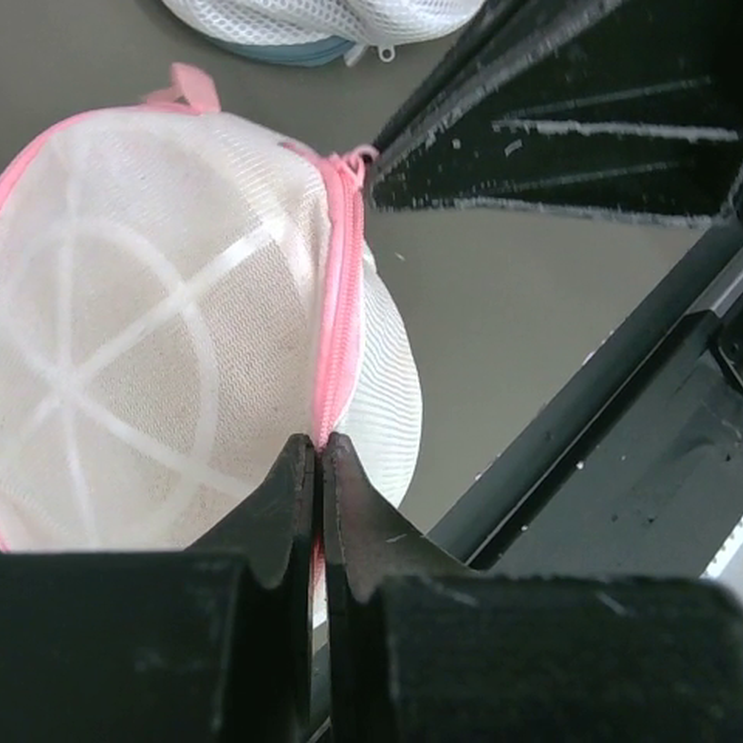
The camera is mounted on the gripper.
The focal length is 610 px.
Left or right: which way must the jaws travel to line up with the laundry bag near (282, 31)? Left
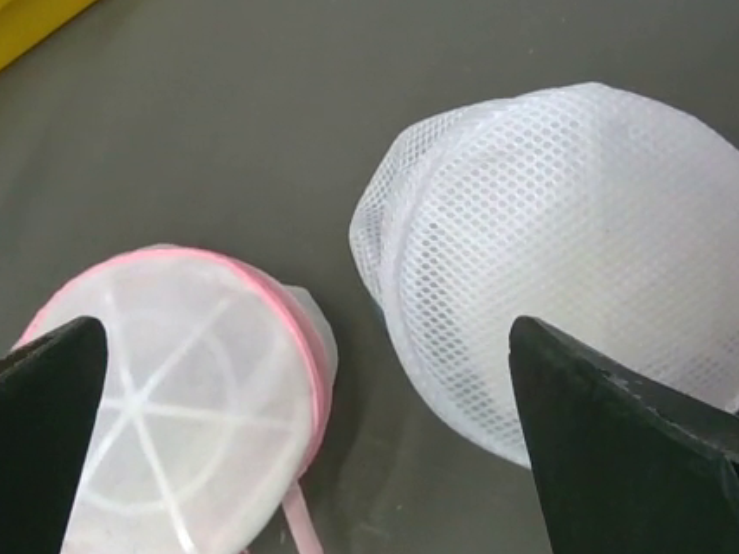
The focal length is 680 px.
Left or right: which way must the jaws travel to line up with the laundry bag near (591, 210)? Right
